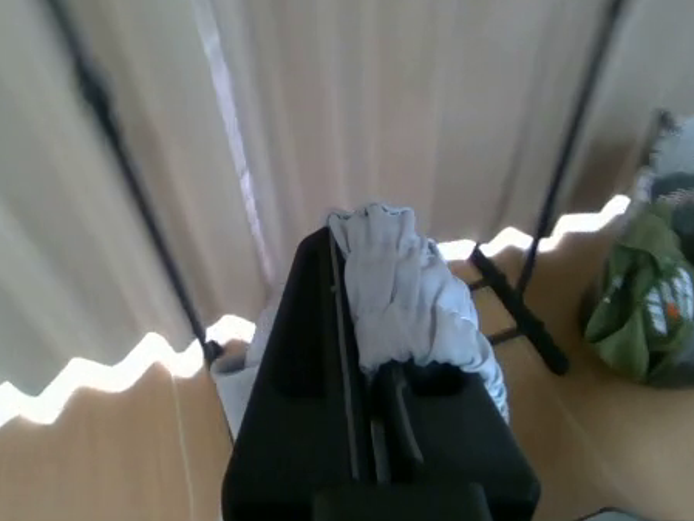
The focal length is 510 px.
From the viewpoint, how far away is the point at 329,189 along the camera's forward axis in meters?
1.03

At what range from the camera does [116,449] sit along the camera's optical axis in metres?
1.11

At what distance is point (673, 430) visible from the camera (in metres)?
1.10

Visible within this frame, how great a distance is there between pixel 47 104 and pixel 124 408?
29.68 inches

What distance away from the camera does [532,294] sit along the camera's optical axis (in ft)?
4.42

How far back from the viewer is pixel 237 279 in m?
1.13

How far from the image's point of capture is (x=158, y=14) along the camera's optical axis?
68.2 centimetres

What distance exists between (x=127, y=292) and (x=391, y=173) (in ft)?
2.05

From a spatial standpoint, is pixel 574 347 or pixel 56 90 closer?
pixel 56 90

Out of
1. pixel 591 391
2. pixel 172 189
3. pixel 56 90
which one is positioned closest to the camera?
pixel 56 90

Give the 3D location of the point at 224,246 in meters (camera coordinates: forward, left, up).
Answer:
(1.050, 0.256, 0.030)

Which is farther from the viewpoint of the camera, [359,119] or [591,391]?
[591,391]

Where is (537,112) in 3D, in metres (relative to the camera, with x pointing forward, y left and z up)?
(1.100, -0.399, 0.313)

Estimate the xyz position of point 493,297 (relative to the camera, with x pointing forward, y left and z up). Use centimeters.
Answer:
(133.0, -37.5, -9.5)

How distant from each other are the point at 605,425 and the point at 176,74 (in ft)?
3.56

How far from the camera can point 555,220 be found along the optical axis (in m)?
1.40

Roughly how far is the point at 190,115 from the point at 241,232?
0.904 ft

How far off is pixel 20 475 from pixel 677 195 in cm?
160.5

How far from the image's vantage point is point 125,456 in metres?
1.10

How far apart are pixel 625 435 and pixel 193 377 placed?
0.97m

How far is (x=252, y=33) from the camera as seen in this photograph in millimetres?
788

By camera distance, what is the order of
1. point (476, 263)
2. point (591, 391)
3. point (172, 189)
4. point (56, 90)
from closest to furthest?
point (56, 90), point (172, 189), point (591, 391), point (476, 263)
